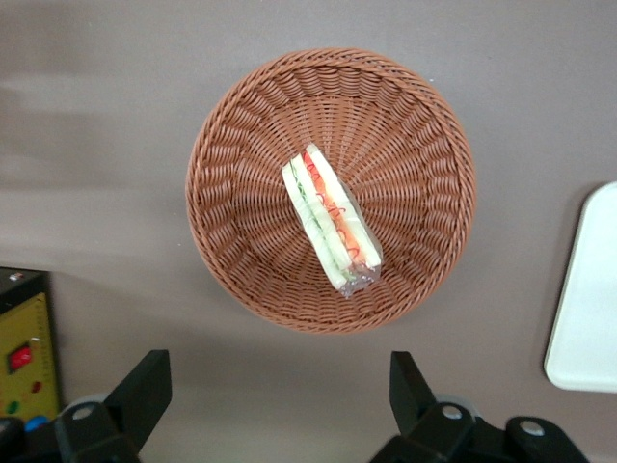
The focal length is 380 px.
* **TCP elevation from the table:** 11 inches
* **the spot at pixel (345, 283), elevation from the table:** 5 inches
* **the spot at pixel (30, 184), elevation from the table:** 0 inches
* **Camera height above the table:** 17 inches
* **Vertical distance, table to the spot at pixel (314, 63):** 2 inches
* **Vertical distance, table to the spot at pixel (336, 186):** 3 inches
